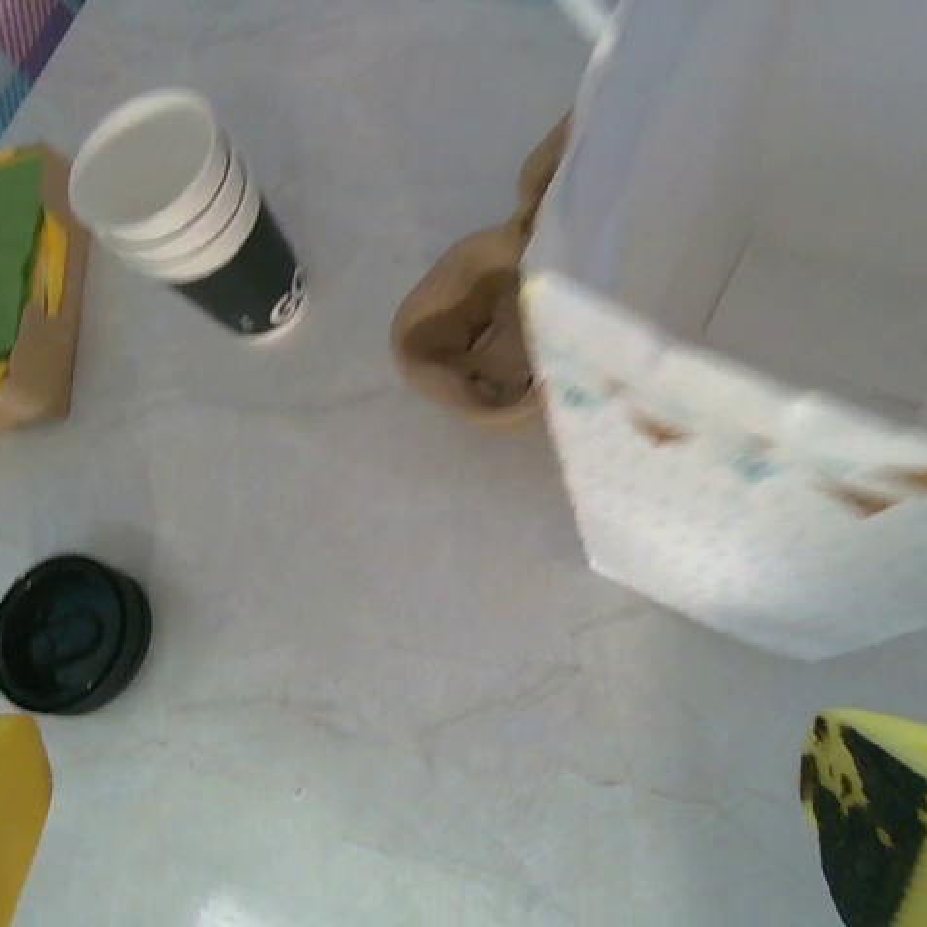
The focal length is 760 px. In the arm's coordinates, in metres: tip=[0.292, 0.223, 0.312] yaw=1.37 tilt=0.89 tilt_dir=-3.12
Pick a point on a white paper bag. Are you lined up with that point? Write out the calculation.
White paper bag: at (806, 329)
Spot straight below the gripper: (590, 775)
Error right in the image ≈ 0.135 m
Error up in the image ≈ 0.216 m
Image right, in the arm's axes = (cos(yaw), sin(yaw)) = (cos(1.37), sin(1.37)) = (0.199, 0.980)
Image up, in the arm's axes = (-sin(yaw), cos(yaw)) = (-0.980, 0.199)
Move = error right × image right + error up × image up = 0.135 × (0.199, 0.980) + 0.216 × (-0.980, 0.199) = (-0.185, 0.175) m
Goal = tip + move = (0.292, 0.223) + (-0.185, 0.175) = (0.107, 0.398) m
Distance to move = √((-0.185)² + 0.175²) = 0.255 m
Lined up (within 0.02 m)? 0.255 ≥ 0.02, so no
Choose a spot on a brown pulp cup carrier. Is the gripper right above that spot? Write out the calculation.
Brown pulp cup carrier: at (477, 319)
Spot straight below the gripper: (590, 775)
Error right in the image ≈ -0.038 m
Error up in the image ≈ 0.244 m
Image right, in the arm's axes = (cos(yaw), sin(yaw)) = (cos(1.37), sin(1.37)) = (0.199, 0.980)
Image up, in the arm's axes = (-sin(yaw), cos(yaw)) = (-0.980, 0.199)
Move = error right × image right + error up × image up = -0.038 × (0.199, 0.980) + 0.244 × (-0.980, 0.199) = (-0.247, 0.011) m
Goal = tip + move = (0.292, 0.223) + (-0.247, 0.011) = (0.045, 0.234) m
Distance to move = √((-0.247)² + 0.011²) = 0.247 m
Lined up (within 0.02 m)? 0.247 ≥ 0.02, so no
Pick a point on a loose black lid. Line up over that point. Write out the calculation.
Loose black lid: at (68, 630)
Spot straight below the gripper: (590, 775)
Error right in the image ≈ -0.295 m
Error up in the image ≈ 0.083 m
Image right, in the arm's axes = (cos(yaw), sin(yaw)) = (cos(1.37), sin(1.37)) = (0.199, 0.980)
Image up, in the arm's axes = (-sin(yaw), cos(yaw)) = (-0.980, 0.199)
Move = error right × image right + error up × image up = -0.295 × (0.199, 0.980) + 0.083 × (-0.980, 0.199) = (-0.140, -0.273) m
Goal = tip + move = (0.292, 0.223) + (-0.140, -0.273) = (0.152, -0.050) m
Distance to move = √((-0.140)² + (-0.273)²) = 0.307 m
Lined up before the move (within 0.02 m)? 0.307 ≥ 0.02, so no
